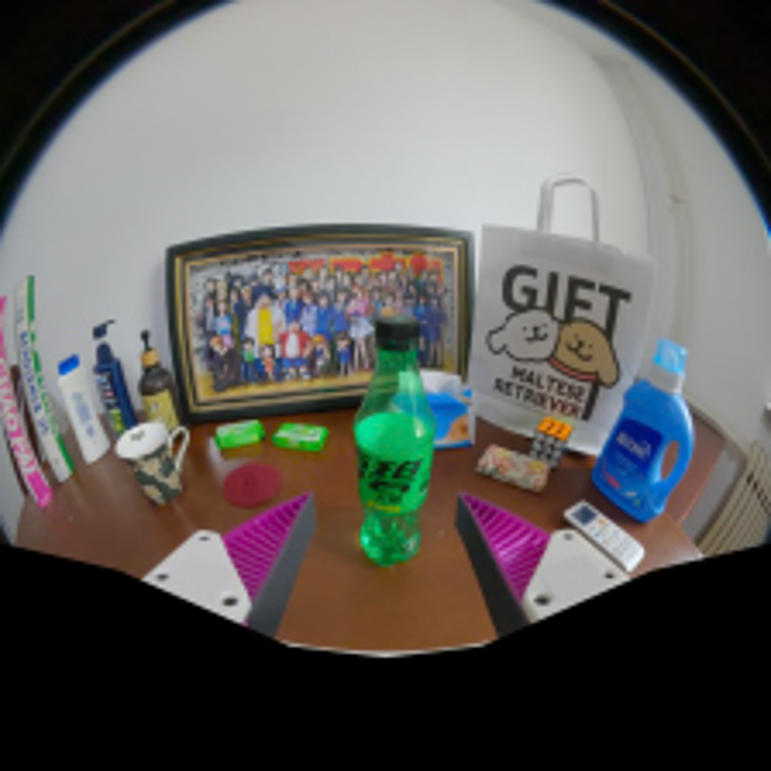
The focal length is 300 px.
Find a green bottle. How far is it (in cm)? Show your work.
Location: (394, 428)
Edge pixels: (356, 440), (431, 440)
Apparent span = 431 − 356 = 75 px
Actual span ≈ 5.5 cm
Distance from the camera = focal length × actual span / apparent span = 300 × 5.5 / 75 = 22.0 cm
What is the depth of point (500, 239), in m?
0.43
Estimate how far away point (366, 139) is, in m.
0.49
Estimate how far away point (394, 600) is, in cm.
23.7
